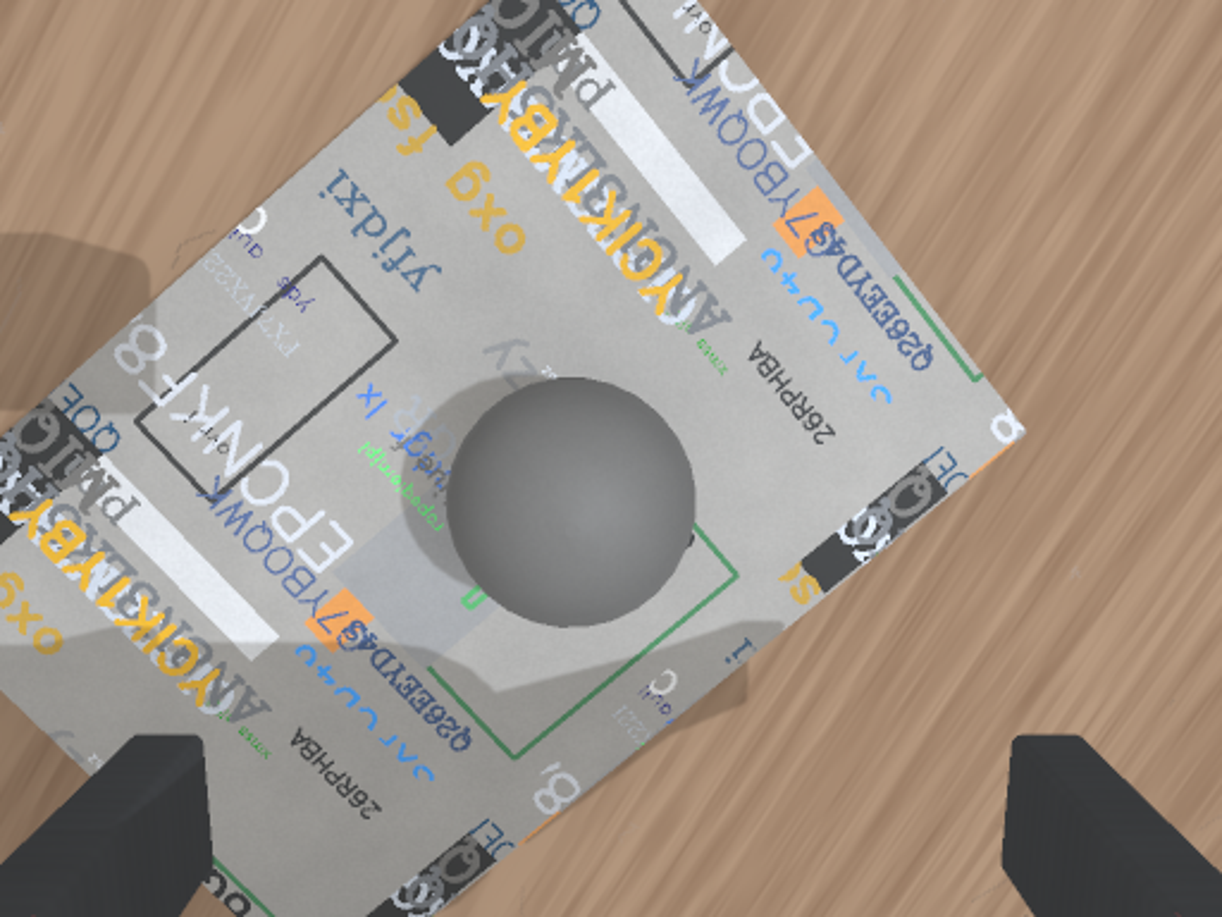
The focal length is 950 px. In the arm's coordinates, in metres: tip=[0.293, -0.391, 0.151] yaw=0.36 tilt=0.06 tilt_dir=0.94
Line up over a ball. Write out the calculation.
Ball: at (571, 502)
Spot straight below the gripper: (593, 635)
Offset right in the image ~ -0.006 m
Offset up in the image ~ 0.036 m
Image right, in the arm's axes = (cos(yaw), sin(yaw)) = (cos(0.36), sin(0.36)) = (0.936, 0.352)
Image up, in the arm's axes = (-sin(yaw), cos(yaw)) = (-0.352, 0.936)
Move = offset right * image right + offset up * image up = -0.006 * (0.936, 0.352) + 0.036 * (-0.352, 0.936) = (-0.018, 0.032) m
Goal = tip + move = (0.293, -0.391) + (-0.018, 0.032) = (0.275, -0.359) m
Length of the move = sqrt((-0.018)**2 + 0.032**2) = 0.037 m
Lined up already (within 0.02 m)? 0.037 >= 0.02, so no
